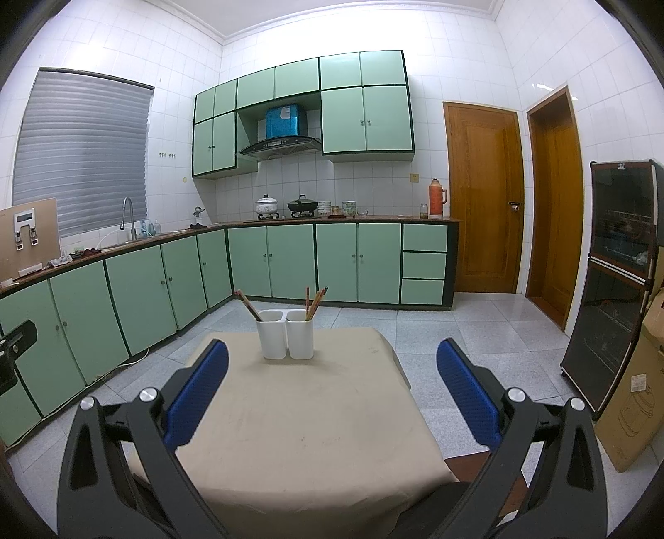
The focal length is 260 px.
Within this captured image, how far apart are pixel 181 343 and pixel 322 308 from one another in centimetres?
126.8

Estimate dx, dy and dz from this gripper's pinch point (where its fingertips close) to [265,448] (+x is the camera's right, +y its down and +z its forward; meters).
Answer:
(-0.124, 0.285, 0.241)

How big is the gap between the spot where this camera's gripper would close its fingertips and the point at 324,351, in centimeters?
60.9

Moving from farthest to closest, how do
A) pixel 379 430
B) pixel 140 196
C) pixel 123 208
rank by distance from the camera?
pixel 140 196
pixel 123 208
pixel 379 430

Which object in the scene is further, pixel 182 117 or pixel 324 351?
pixel 182 117

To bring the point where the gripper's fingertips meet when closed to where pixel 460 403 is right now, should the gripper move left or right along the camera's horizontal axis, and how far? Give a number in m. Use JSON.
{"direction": "right", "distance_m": 0.055}

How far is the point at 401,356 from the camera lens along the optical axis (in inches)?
59.36

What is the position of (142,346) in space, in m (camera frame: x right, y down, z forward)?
(-1.367, 0.535, 1.391)

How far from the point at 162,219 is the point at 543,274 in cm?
402.1

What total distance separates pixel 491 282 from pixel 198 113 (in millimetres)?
3853

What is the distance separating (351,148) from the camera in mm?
2005

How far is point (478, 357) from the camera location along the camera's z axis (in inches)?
54.37

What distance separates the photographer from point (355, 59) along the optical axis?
1.737m

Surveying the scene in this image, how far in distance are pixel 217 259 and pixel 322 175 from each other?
1384 mm

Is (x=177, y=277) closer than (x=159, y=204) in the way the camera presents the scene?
Yes

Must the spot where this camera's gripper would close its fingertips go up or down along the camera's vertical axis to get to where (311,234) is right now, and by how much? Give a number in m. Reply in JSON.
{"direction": "up", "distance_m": 0.367}

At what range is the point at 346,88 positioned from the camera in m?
1.851

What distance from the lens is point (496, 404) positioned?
0.070 meters

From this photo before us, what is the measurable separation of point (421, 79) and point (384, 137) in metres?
1.047

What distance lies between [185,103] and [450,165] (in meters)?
3.024

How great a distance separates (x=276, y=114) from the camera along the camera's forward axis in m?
2.200

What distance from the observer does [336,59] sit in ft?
5.818

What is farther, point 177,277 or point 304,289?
point 304,289

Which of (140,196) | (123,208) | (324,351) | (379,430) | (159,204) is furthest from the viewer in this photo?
(159,204)

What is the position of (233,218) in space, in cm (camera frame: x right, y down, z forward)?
(-124.5, -66.9, 294.7)

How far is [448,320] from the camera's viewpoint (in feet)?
6.298

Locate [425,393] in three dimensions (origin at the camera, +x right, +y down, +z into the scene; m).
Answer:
(0.474, 0.626, 1.151)
